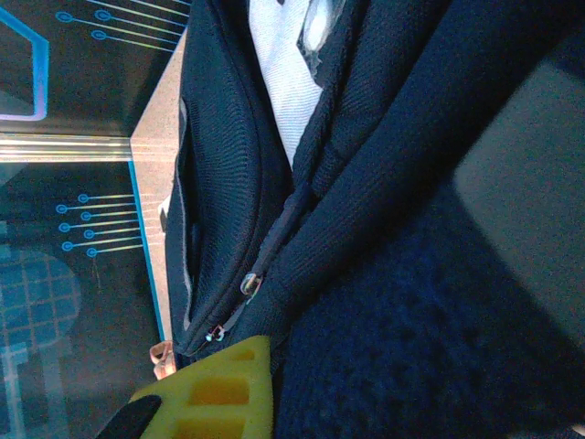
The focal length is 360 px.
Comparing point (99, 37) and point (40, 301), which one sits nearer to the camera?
point (99, 37)

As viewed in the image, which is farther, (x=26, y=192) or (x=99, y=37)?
(x=26, y=192)

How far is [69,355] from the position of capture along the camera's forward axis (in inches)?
24.98

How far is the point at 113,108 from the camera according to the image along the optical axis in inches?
24.65

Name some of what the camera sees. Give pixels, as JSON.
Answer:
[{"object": "student bag", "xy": [228, 174]}]

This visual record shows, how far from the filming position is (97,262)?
2.269 feet

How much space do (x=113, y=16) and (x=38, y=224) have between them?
1.367 feet

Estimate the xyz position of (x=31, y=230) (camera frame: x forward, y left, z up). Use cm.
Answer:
(64.1, 47.5, -1.4)

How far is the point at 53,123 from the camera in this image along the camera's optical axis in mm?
628

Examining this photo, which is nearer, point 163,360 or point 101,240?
point 163,360

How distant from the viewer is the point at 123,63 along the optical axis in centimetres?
51.9

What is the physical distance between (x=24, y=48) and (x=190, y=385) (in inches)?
22.15

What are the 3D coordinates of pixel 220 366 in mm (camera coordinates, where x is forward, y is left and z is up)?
(73, 15, -29)

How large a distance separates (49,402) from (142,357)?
15.8 cm

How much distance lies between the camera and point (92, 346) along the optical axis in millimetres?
657

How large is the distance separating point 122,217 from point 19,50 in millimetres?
350

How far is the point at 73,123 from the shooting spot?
2.111ft

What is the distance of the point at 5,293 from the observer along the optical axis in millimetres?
603
